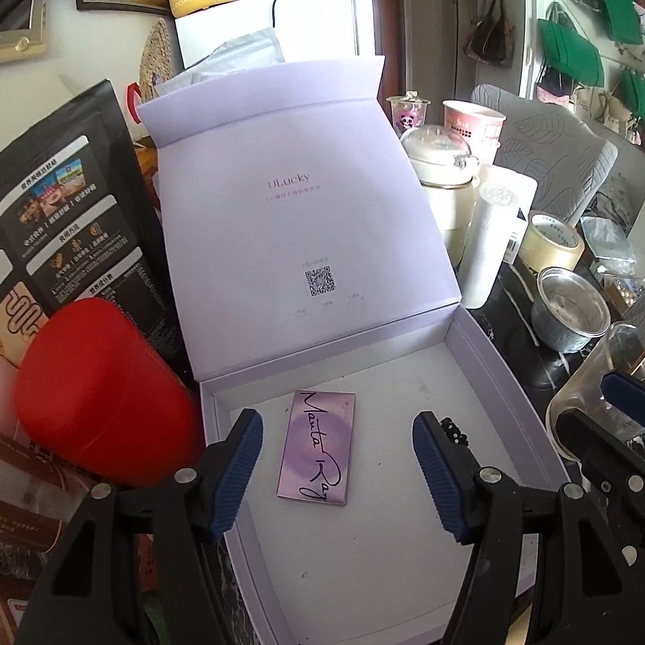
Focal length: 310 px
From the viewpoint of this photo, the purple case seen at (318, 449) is 21.5 cm away.
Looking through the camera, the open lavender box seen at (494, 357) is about 21.2 cm away.
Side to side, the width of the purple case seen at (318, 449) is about 5.0 cm.
